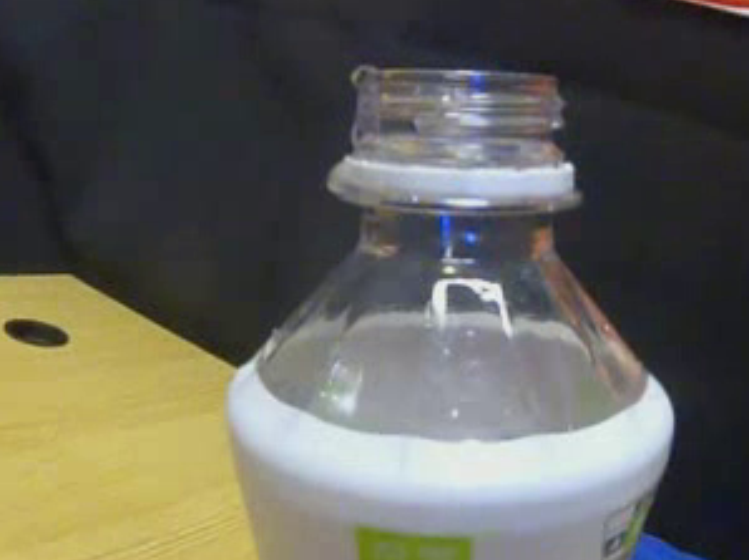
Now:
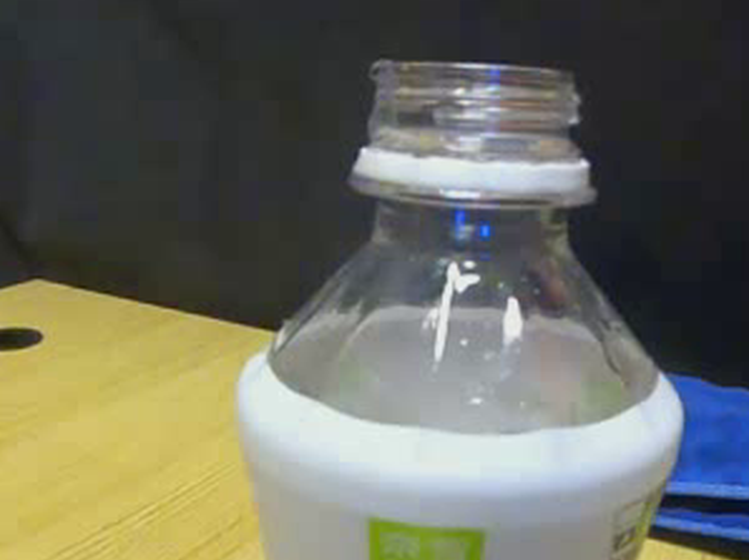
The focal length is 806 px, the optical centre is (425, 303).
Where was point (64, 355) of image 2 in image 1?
[87, 364]
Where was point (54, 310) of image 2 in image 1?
[82, 313]
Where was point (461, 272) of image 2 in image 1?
moved
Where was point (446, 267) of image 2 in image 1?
moved
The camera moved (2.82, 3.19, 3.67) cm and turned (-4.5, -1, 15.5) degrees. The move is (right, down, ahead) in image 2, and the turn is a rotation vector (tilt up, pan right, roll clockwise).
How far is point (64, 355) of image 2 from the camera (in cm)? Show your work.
In image 1: (87, 364)
Lens distortion: too large to triangulate
Estimated depth ≈ 50.1 cm
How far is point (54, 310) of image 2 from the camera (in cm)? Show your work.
In image 1: (82, 313)
Lens distortion: too large to triangulate
Estimated depth ≈ 59.1 cm
